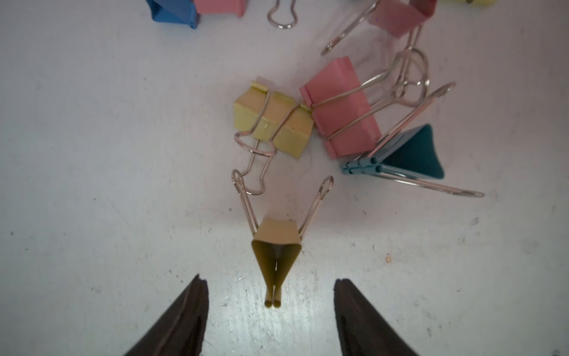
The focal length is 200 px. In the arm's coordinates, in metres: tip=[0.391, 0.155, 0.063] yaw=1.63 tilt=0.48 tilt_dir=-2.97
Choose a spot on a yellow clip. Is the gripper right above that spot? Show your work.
Yellow clip: pixel (276, 256)
Spot straight below the gripper: (278, 281)
Offset right in the picture: about -0.001 m
Offset up in the picture: about 0.011 m
Picture right, in the arm's axes = (cos(yaw), sin(yaw)) = (cos(1.63), sin(1.63)) = (-0.059, 0.998)
Picture up, in the arm's axes = (-sin(yaw), cos(yaw)) = (-0.998, -0.059)
Move = offset right * picture right + offset up * picture up = -0.001 * (-0.059, 0.998) + 0.011 * (-0.998, -0.059) = (-0.011, -0.002) m
Target = tip + move = (0.391, 0.155) + (-0.011, -0.002) = (0.380, 0.153) m
Length of the move = sqrt((-0.011)^2 + (-0.002)^2) = 0.011 m
Lined up (within 0.02 m)? 0.011 < 0.02, so yes
